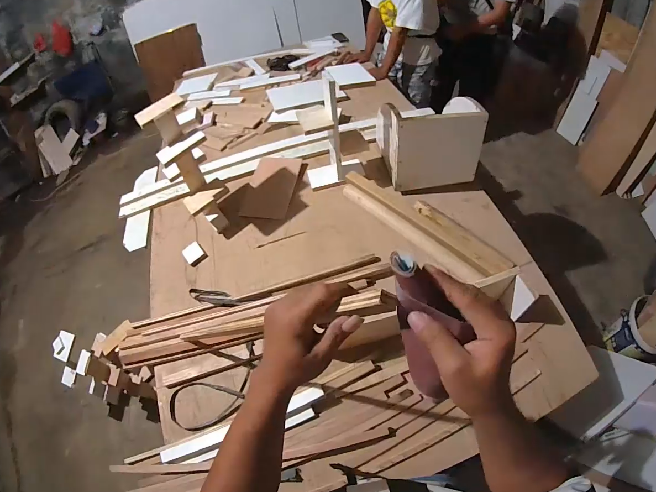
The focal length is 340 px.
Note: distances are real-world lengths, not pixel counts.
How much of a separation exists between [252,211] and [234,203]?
0.280 feet

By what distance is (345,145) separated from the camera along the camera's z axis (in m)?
1.119

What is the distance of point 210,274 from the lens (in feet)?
3.423

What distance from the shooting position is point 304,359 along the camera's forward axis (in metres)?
0.333

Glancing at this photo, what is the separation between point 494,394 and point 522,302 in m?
0.618

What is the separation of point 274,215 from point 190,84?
1.324 meters

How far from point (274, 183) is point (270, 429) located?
97.8cm

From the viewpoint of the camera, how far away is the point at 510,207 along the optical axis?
1976 millimetres

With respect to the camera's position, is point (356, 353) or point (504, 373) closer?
point (504, 373)

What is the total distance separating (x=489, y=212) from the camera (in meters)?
1.056

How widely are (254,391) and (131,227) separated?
1.155 metres

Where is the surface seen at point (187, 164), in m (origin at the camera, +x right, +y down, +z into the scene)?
(-0.456, -0.261, 1.005)

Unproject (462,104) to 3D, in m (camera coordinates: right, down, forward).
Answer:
(0.424, -0.457, 0.960)

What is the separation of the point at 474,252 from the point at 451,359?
73.2 cm

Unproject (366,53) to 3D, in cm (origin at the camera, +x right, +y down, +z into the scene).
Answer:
(20.4, -111.0, 173.0)

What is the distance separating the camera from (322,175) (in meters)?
1.211

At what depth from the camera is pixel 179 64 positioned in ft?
8.700

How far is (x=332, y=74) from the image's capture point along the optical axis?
2.981 feet

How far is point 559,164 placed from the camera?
2128 mm

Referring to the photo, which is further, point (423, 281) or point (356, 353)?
point (356, 353)
